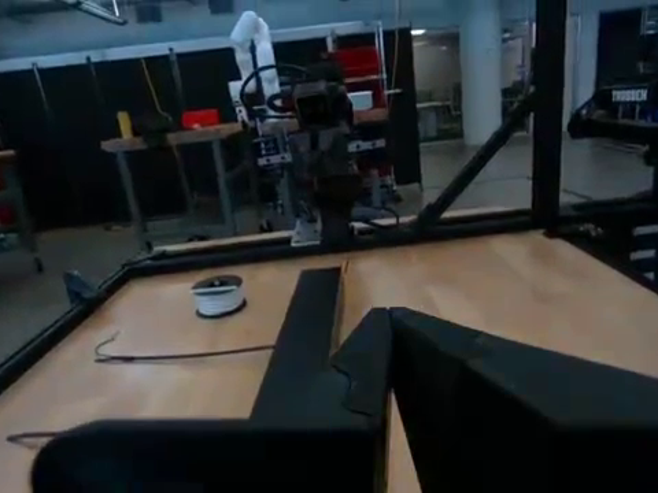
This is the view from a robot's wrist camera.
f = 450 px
Prompt: Which is closer: pixel column 215, row 69, pixel column 58, row 274?
Response: Pixel column 58, row 274

Prompt: Give me the direct distance from pixel column 215, row 69 to pixel column 95, row 43.
Response: Around 1.28 m

Prompt: What's the depth of pixel column 464, row 25 in this frame?
Response: Around 4.63 m

Prompt: Tell me the distance from the viewpoint to pixel column 592, row 232.
Response: Around 0.75 m

Prompt: Depth of pixel column 95, row 43 from the viewer?
Response: Around 4.48 m

